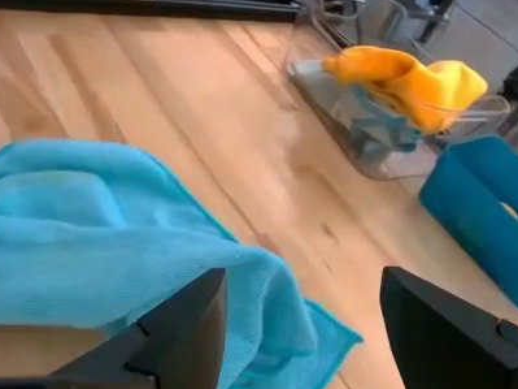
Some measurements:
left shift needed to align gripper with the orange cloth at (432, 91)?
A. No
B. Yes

A

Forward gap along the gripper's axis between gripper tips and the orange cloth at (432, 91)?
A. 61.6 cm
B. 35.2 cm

B

